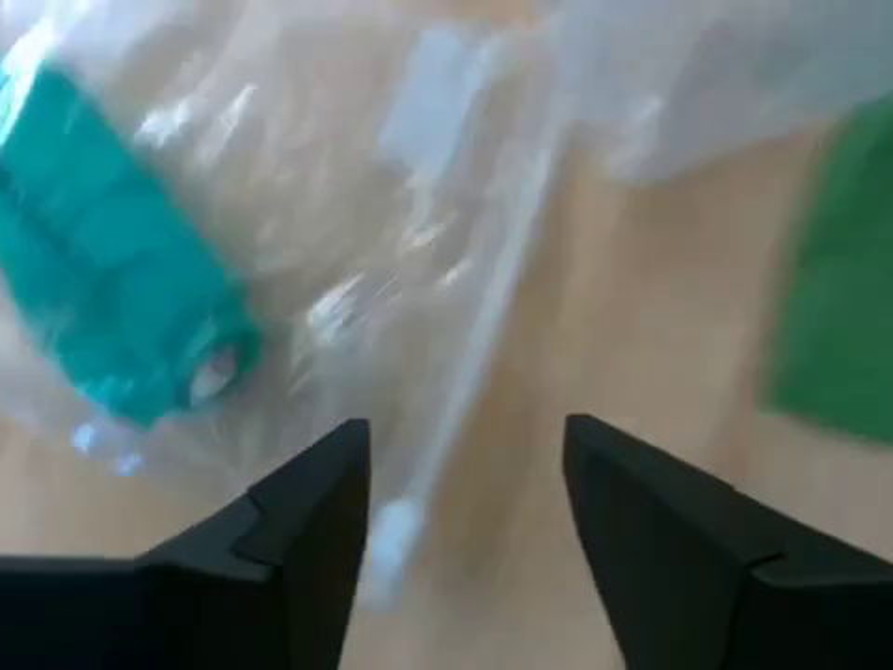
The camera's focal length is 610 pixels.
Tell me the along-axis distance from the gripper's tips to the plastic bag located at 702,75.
roughly 90 mm

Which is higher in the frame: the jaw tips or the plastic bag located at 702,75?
the plastic bag located at 702,75

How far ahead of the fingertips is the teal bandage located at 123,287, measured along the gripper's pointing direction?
roughly 50 mm

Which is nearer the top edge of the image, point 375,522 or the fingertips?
the fingertips

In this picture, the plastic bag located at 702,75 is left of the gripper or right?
right

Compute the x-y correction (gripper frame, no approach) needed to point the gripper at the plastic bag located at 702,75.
right 74 mm, up 68 mm

